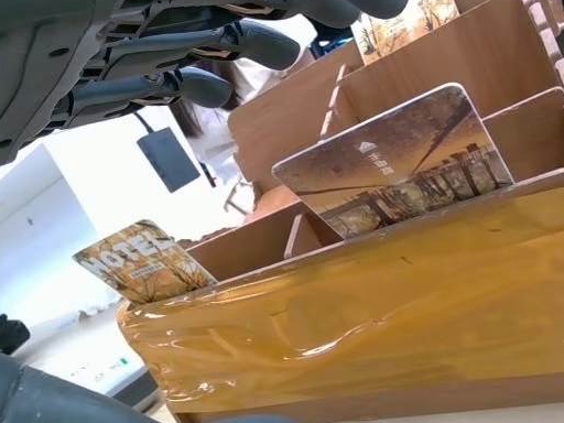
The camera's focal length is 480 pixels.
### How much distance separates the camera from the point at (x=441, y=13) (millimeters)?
229mm

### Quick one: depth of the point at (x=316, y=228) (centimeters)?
17.3cm

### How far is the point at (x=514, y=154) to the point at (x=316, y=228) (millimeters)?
69mm

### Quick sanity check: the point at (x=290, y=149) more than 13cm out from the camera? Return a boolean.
true

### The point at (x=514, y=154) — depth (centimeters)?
13.8cm

